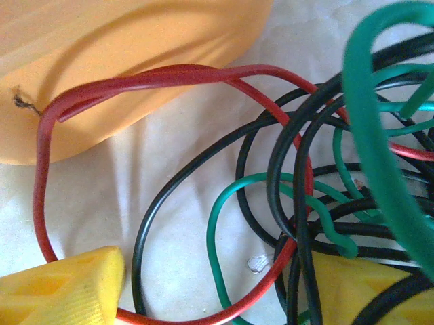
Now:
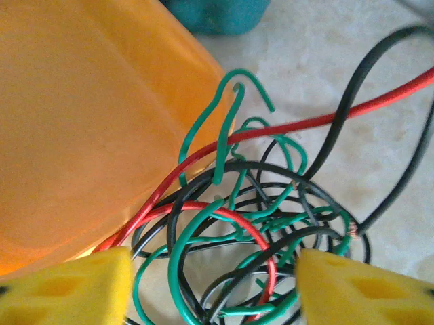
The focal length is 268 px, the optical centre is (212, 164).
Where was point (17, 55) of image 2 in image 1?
out of view
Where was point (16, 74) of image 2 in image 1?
out of view
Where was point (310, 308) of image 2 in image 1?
on the gripper
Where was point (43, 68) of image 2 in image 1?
out of view
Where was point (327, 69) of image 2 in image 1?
out of view
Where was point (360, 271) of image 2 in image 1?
on the gripper
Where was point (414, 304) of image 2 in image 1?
on the gripper
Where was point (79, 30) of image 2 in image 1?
out of view
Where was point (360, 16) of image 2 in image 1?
out of view
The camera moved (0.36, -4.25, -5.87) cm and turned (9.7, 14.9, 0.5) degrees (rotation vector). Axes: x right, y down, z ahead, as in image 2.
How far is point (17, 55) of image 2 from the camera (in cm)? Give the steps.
Match in image 1: out of view, so can't triangulate
Estimated depth ≈ 19.5 cm
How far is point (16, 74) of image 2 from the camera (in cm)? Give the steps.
Match in image 1: out of view, so can't triangulate
Estimated depth ≈ 18.8 cm
